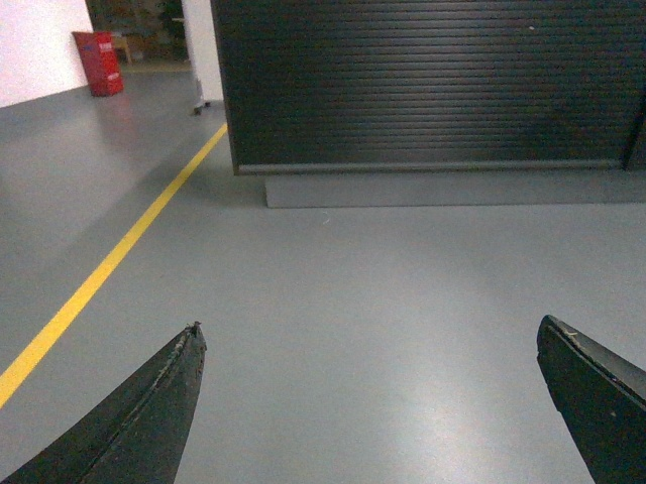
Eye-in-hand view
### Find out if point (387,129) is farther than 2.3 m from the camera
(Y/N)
N

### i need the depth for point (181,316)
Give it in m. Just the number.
1.01

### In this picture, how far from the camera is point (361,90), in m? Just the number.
1.22

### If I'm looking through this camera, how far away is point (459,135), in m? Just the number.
1.29

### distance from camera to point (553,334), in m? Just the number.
0.09

